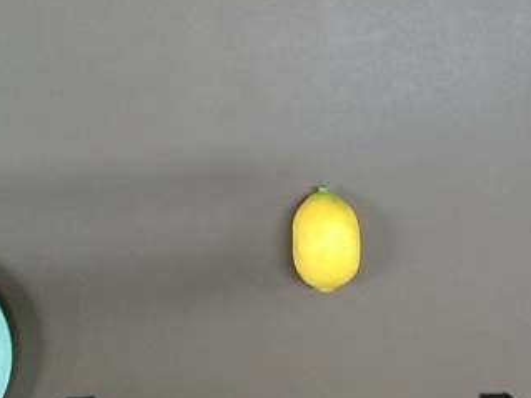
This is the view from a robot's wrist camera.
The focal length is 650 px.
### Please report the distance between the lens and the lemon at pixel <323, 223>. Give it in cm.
approximately 54.6 centimeters

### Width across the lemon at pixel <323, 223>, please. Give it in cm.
approximately 5.7 centimeters

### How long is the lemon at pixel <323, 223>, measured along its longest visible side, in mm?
approximately 90 millimeters

